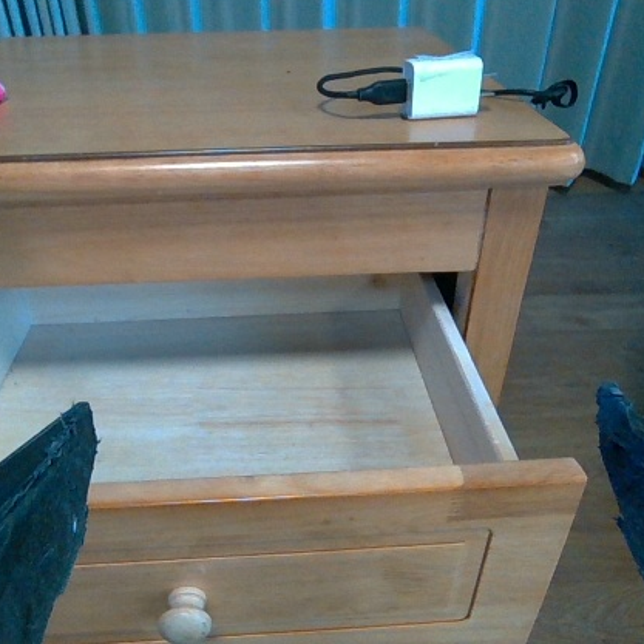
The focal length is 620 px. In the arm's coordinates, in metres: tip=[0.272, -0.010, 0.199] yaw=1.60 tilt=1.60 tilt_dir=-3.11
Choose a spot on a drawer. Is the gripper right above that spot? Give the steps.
Drawer: pixel (210, 414)
Where the gripper would land: (332, 638)
Gap right in the picture ≈ -0.073 m
Gap up in the picture ≈ 0.278 m
Picture right, in the arm's axes = (cos(yaw), sin(yaw)) = (cos(1.60), sin(1.60)) = (-0.029, 1.000)
Picture up, in the arm's axes = (-sin(yaw), cos(yaw)) = (-1.000, -0.029)
Move = gap right · picture right + gap up · picture up = -0.073 · (-0.029, 1.000) + 0.278 · (-1.000, -0.029) = (-0.276, -0.081) m
New position = tip + move = (0.272, -0.010) + (-0.276, -0.081) = (-0.004, -0.091) m
Length of the move = √((-0.276)² + (-0.081)²) = 0.288 m
Lined up (within 0.02 m)? 0.288 ≥ 0.02, so no
